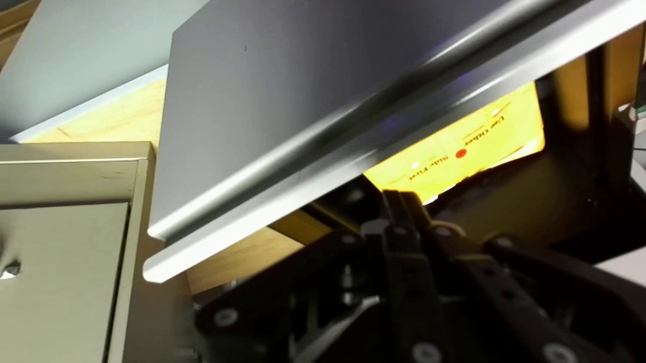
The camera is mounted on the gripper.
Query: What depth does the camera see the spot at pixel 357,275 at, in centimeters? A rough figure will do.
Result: Roughly 12 centimeters.
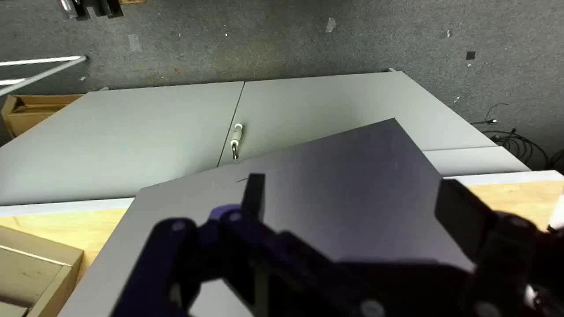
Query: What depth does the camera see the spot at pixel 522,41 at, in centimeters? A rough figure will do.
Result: Roughly 132 centimeters.
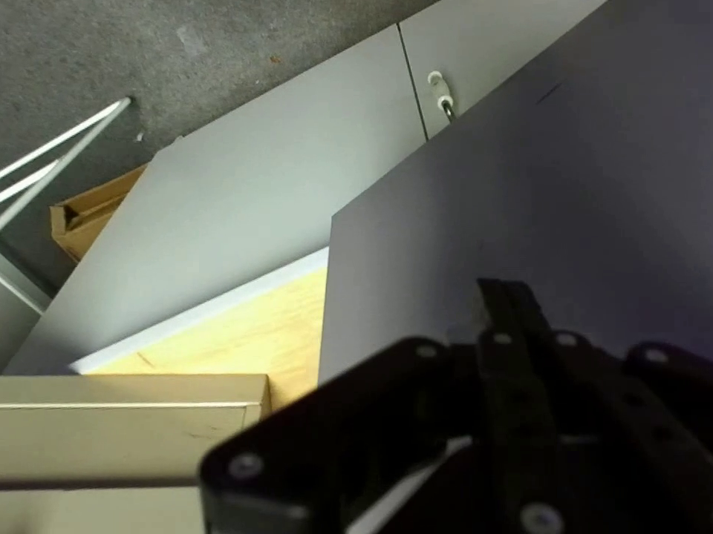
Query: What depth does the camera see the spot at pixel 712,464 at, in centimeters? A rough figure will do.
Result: Roughly 8 centimeters.
